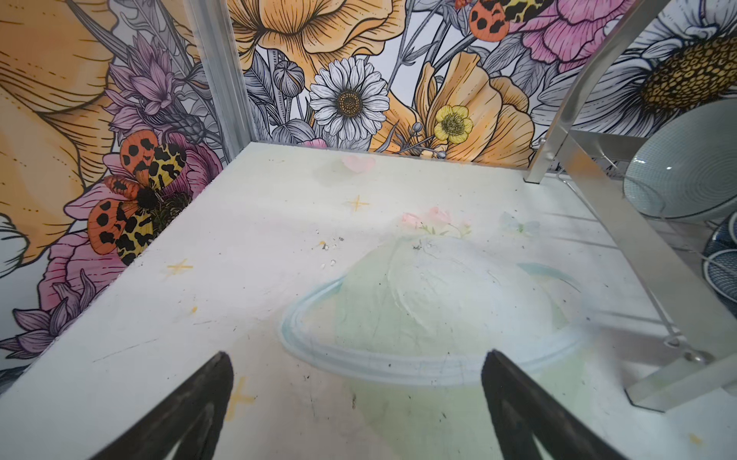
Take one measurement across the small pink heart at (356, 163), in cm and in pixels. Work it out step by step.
True span ~ 4.8 cm
Opposite edges: (344, 165), (375, 162)
Apparent span = sqrt((375 - 344)**2 + (165 - 162)**2) = 31 px
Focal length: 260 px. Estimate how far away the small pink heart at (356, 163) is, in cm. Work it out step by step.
Depth = focal length * true span / apparent span = 260 * 4.8 / 31 = 40.3 cm
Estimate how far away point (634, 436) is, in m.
0.164
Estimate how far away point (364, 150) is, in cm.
46.6
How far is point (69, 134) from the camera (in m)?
0.229
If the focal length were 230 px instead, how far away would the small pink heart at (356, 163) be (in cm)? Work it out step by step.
Depth = focal length * true span / apparent span = 230 * 4.8 / 31 = 35.6 cm
